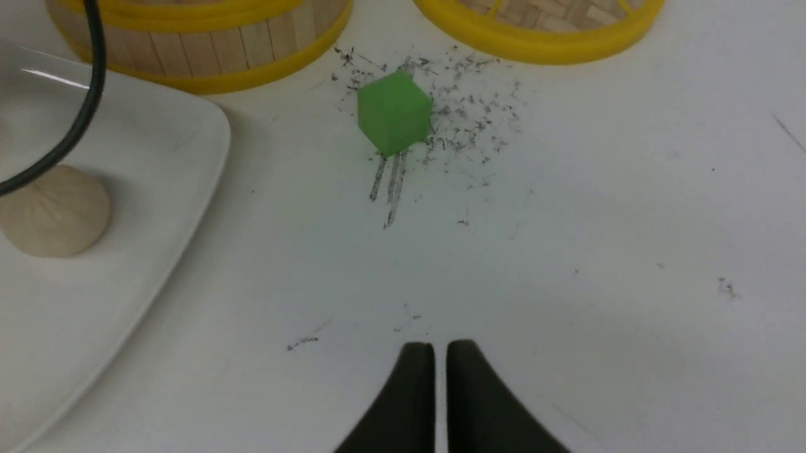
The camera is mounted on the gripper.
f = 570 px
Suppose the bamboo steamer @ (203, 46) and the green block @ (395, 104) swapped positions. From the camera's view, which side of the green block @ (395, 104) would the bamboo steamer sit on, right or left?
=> Right
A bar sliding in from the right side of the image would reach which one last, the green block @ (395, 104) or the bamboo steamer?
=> The bamboo steamer
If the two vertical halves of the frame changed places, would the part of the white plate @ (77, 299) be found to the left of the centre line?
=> No
